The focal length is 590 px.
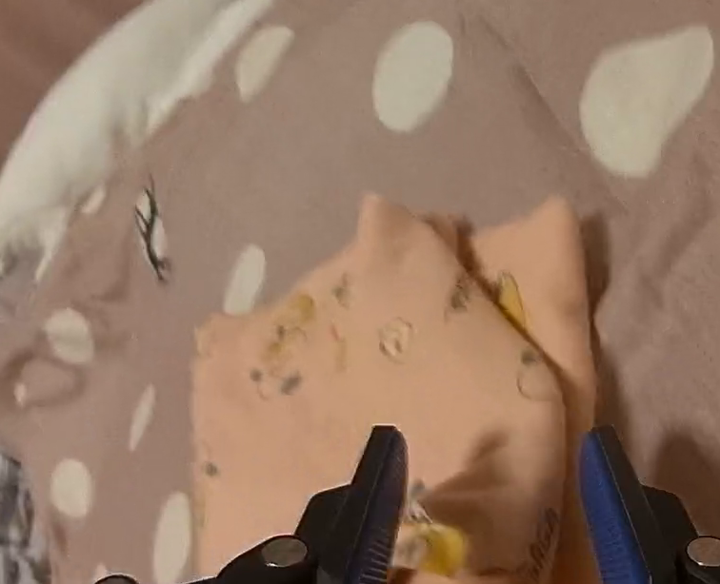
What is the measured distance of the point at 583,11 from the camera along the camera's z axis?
0.775 feet

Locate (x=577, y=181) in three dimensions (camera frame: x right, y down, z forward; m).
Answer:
(0.077, -0.041, 0.199)

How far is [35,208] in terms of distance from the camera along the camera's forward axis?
0.686 m

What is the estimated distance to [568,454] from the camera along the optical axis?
13.3cm

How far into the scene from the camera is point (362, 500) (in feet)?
0.304

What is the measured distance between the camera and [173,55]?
65.3 cm

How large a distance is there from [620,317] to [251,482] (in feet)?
0.488

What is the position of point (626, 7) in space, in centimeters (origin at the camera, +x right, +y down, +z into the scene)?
(11.0, -12.6, 21.5)

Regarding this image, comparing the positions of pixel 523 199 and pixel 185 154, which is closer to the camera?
pixel 523 199

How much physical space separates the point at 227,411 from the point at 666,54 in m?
0.231

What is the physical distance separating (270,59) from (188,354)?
0.245 meters

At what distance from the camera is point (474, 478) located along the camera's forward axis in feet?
0.446

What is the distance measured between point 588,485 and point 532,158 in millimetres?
158

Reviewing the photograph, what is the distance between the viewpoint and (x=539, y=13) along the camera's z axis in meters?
0.262

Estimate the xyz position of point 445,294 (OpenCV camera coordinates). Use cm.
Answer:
(2.6, 0.1, 17.7)

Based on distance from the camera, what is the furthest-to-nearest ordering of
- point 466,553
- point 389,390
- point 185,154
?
point 185,154 → point 389,390 → point 466,553

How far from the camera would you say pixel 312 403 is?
20.7 centimetres

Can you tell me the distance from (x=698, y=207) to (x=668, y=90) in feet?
0.182

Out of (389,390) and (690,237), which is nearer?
(690,237)

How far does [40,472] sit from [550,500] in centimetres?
70.2

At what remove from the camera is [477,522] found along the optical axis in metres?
0.124

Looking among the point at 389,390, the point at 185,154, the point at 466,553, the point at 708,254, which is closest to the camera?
the point at 466,553

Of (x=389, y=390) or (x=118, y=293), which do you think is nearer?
(x=389, y=390)
